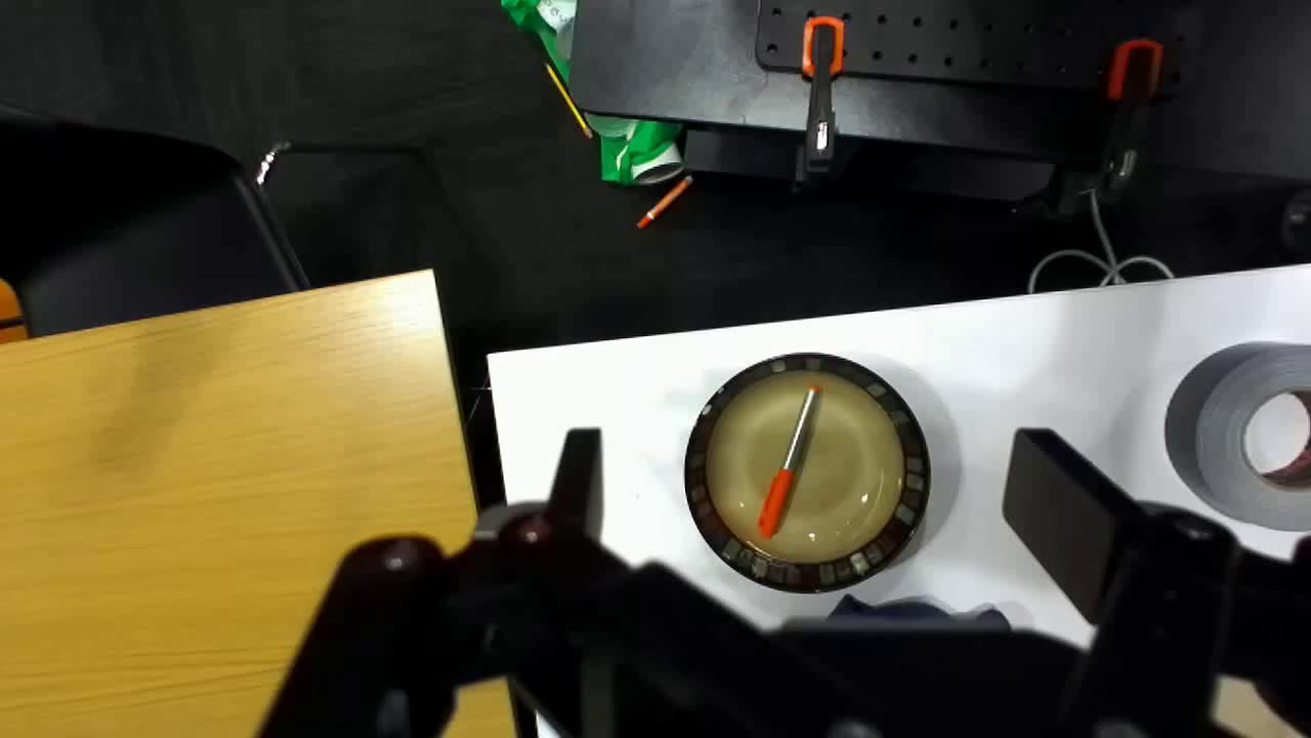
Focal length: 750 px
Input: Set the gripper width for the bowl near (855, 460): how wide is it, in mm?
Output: 199
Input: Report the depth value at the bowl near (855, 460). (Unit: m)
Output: 0.660
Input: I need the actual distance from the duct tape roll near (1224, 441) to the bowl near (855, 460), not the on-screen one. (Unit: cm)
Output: 27.7
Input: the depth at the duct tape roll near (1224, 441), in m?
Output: 0.582
